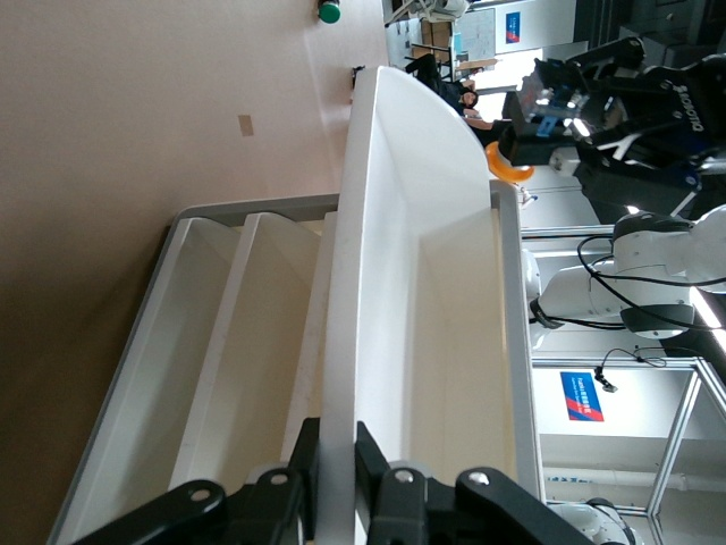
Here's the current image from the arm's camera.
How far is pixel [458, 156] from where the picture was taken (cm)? 30.8
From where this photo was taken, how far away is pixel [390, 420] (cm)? 27.0
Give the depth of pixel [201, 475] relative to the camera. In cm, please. 26.3
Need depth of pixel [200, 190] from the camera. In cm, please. 42.6
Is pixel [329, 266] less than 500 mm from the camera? yes
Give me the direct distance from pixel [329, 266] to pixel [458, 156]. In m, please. 0.120
